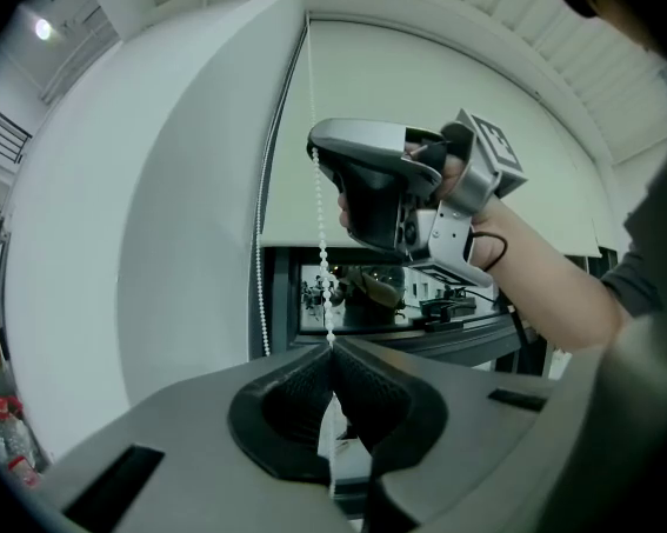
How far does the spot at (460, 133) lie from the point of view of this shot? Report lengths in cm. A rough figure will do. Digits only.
10
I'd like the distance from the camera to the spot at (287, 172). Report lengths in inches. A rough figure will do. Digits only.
11
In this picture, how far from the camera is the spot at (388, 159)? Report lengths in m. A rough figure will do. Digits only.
0.11
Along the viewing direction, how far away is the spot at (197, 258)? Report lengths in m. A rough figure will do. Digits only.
0.16
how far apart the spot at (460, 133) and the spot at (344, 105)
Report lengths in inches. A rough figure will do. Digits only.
14
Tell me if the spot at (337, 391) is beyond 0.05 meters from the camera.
Yes.
